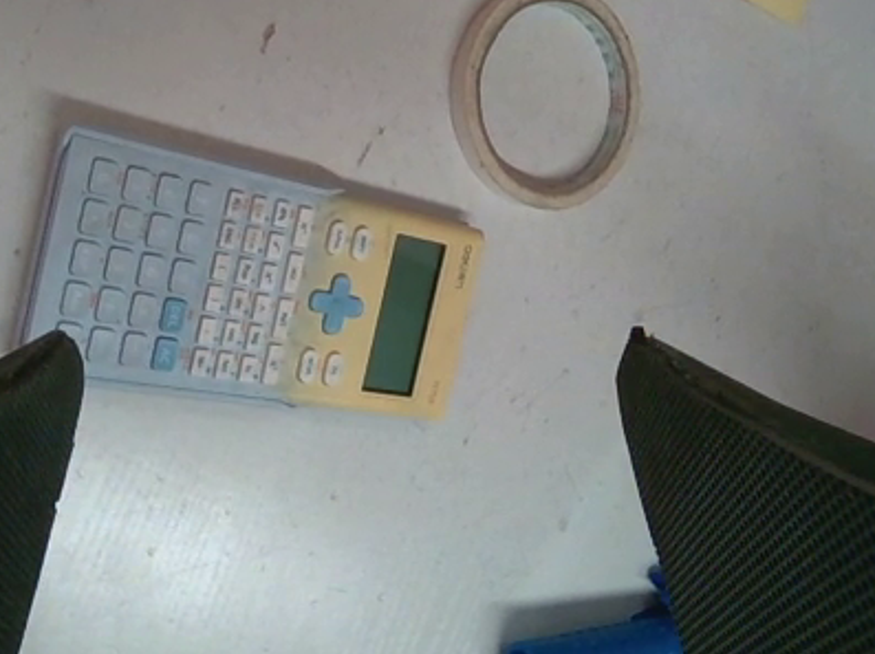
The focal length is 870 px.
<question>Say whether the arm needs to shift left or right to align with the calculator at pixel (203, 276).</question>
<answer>Left.</answer>
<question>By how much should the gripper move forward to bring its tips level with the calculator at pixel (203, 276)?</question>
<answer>9.4 centimeters.</answer>
